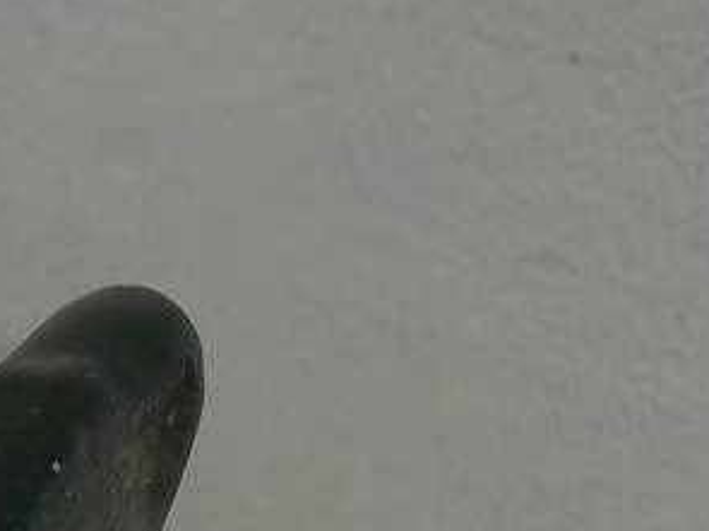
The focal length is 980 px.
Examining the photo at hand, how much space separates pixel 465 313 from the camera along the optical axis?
18.4 centimetres

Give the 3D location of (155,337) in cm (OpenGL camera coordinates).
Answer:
(-1.8, -0.7, -9.4)

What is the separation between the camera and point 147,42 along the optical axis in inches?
6.80

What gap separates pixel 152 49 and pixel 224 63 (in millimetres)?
13

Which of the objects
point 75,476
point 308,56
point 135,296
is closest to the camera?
point 75,476

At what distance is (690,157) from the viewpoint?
0.512ft

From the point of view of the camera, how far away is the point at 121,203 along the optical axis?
19.2 cm

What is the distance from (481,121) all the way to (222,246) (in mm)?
58

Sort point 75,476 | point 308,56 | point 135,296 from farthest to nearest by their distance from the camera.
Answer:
point 308,56
point 135,296
point 75,476

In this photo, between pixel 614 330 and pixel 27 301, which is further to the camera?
pixel 27 301

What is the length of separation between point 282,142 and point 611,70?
59 mm

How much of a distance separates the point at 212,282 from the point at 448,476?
64 millimetres

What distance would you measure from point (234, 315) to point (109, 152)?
0.040m

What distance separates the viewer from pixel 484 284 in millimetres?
180

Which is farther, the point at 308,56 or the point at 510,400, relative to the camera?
the point at 510,400

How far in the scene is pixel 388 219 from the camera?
178 millimetres

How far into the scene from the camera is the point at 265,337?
200 mm

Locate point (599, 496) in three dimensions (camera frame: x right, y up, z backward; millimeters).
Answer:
(51, -47, -197)

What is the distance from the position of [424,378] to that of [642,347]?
0.044 m

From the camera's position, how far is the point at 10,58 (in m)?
0.182

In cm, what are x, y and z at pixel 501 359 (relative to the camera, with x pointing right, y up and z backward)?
(2.9, -1.8, -18.7)

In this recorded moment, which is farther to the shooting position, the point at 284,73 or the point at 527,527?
the point at 527,527

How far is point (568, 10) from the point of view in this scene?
15.0 centimetres
